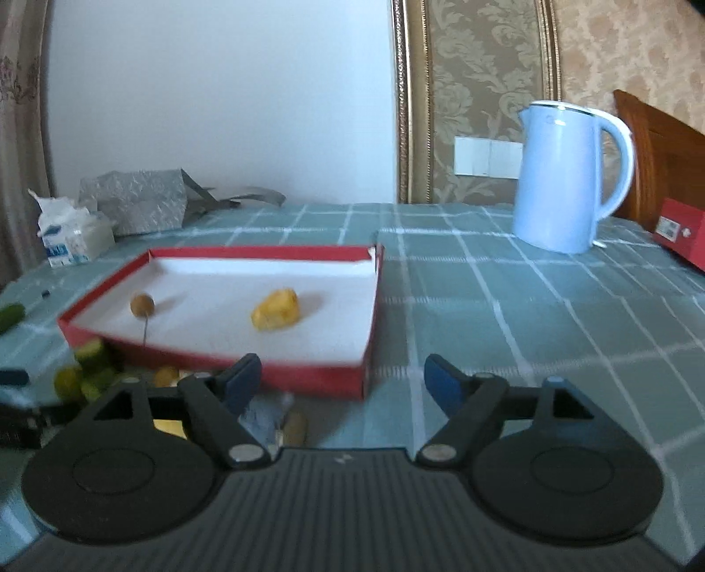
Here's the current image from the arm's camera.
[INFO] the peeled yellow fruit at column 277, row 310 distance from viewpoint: 11.0 inches
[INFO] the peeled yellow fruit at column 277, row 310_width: 1.7 inches
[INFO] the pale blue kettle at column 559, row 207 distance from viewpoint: 16.0 inches
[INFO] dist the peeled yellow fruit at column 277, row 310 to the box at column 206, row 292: 4.7 inches
